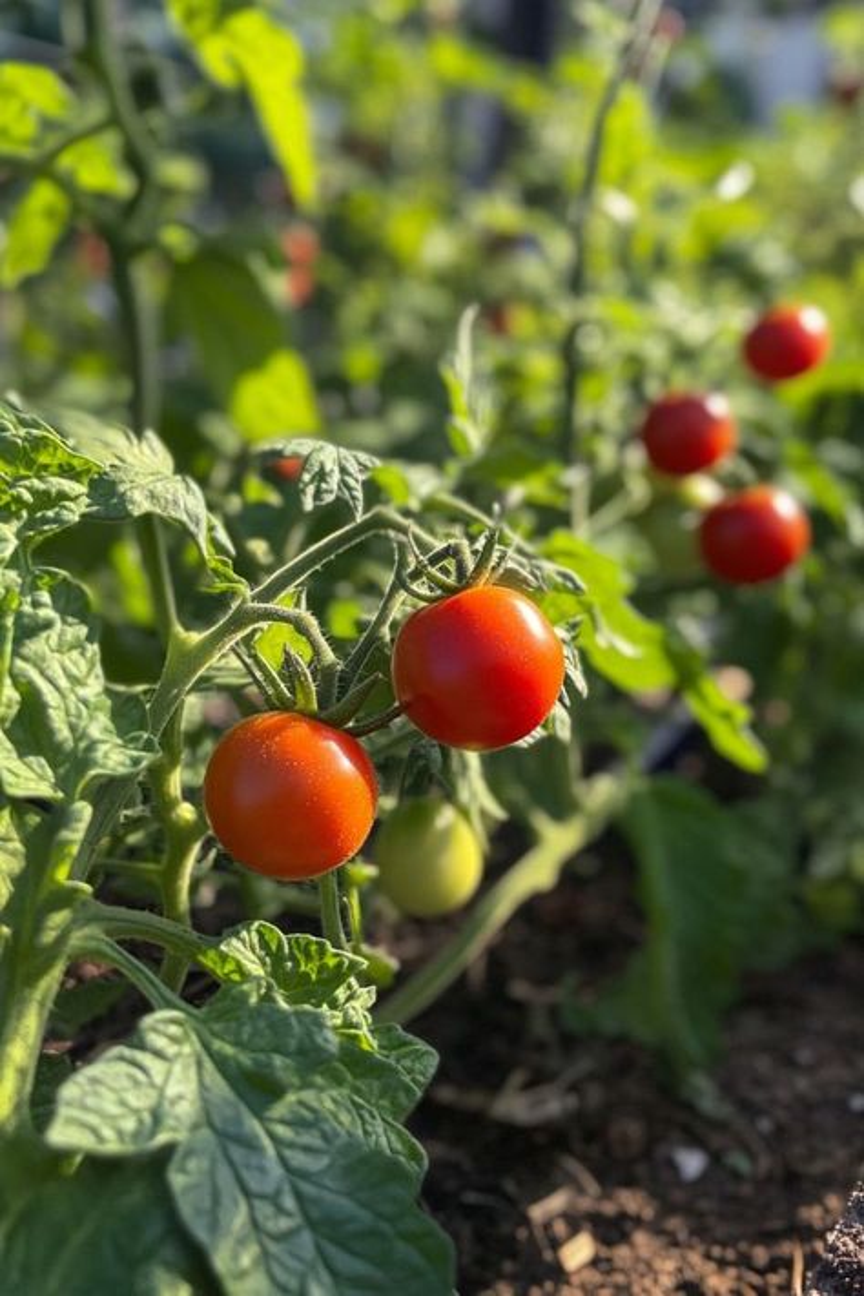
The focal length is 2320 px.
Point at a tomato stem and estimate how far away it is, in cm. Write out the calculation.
Pixel: (509, 897)
Endpoints: (389, 1021), (620, 779)
Apparent size = √((620 − 389)² + (1021 − 779)²) = 335 px
Physical size ≈ 8.2 cm
Distance from the camera = focal length × physical size / apparent size = 2320 × 8.2 / 335 = 56.8 cm
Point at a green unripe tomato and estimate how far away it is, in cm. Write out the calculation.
Pixel: (427, 857)
Endpoints: (420, 797), (436, 917)
Apparent size = √((436 − 420)² + (917 − 797)²) = 121 px
Physical size ≈ 2.6 cm
Distance from the camera = focal length × physical size / apparent size = 2320 × 2.6 / 121 = 49.9 cm
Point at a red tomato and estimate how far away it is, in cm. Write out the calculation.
Pixel: (478, 668)
Endpoints: (394, 689), (562, 648)
Apparent size = √((562 − 394)² + (689 − 648)²) = 173 px
Physical size ≈ 3.0 cm
Distance from the camera = focal length × physical size / apparent size = 2320 × 3.0 / 173 = 40.2 cm
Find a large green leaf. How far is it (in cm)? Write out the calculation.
Pixel: (691, 917)
Endpoints: (677, 1070), (720, 808)
Apparent size = √((720 − 677)² + (1070 − 808)²) = 266 px
Physical size ≈ 7.1 cm
Distance from the camera = focal length × physical size / apparent size = 2320 × 7.1 / 266 = 61.9 cm
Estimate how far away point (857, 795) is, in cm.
67.5
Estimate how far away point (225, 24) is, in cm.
59.1
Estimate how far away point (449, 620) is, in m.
0.405
